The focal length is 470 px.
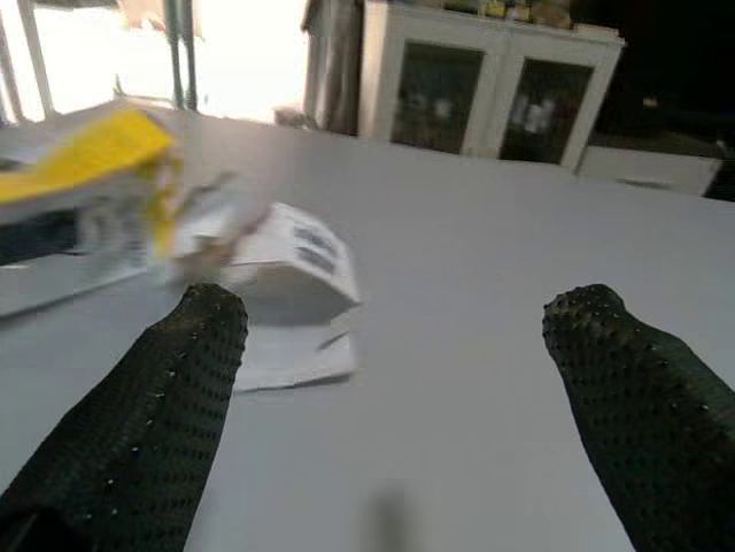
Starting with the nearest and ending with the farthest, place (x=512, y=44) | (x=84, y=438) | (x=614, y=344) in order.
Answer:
(x=84, y=438) < (x=614, y=344) < (x=512, y=44)

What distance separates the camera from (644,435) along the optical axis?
71mm

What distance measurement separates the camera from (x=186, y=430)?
0.229ft

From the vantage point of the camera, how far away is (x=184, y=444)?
0.228 feet

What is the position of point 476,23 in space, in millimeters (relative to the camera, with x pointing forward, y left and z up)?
(1099, -263, 580)

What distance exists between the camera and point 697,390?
6.4cm

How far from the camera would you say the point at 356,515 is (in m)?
0.164

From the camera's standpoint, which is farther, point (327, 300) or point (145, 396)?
point (327, 300)

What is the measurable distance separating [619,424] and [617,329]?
16 mm

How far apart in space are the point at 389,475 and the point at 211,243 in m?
0.134

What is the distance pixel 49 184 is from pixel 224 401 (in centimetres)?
18.5

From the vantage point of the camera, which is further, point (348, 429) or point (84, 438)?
point (348, 429)

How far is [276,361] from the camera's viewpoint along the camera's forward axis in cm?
22.4

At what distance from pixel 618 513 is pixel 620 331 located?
3.1 centimetres

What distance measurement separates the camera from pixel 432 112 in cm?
124.8

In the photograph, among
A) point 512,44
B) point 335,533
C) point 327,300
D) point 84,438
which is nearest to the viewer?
point 84,438

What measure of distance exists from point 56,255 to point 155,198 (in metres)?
0.055

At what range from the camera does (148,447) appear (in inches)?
2.38

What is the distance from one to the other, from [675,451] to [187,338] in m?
0.074

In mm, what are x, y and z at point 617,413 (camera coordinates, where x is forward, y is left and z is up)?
(78, -42, -25)

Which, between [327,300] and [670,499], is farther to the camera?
[327,300]

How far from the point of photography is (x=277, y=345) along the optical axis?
23.4 centimetres

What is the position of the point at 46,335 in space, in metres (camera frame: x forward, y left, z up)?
(0.213, 0.147, -0.031)
